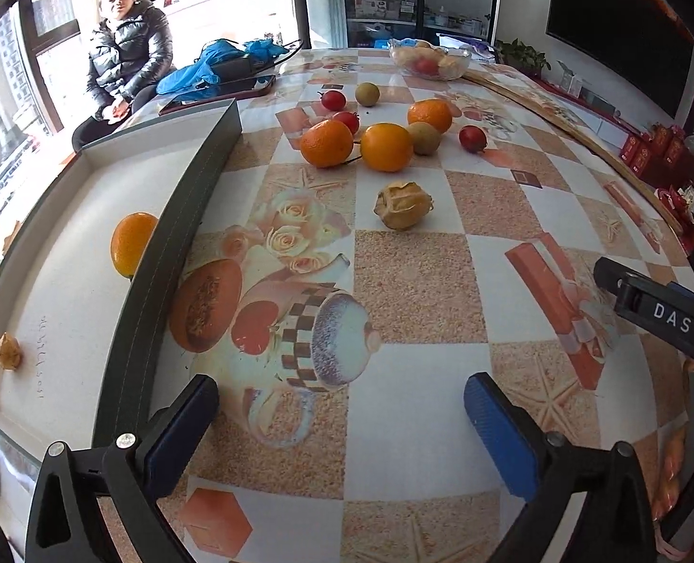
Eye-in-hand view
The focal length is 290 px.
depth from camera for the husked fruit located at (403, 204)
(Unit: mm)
141mm
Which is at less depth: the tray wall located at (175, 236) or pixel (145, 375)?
Pixel (145, 375)
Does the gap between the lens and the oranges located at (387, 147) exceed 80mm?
Yes
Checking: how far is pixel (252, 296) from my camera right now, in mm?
136mm
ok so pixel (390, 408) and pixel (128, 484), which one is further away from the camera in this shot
Pixel (390, 408)
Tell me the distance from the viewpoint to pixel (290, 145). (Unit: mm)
214mm
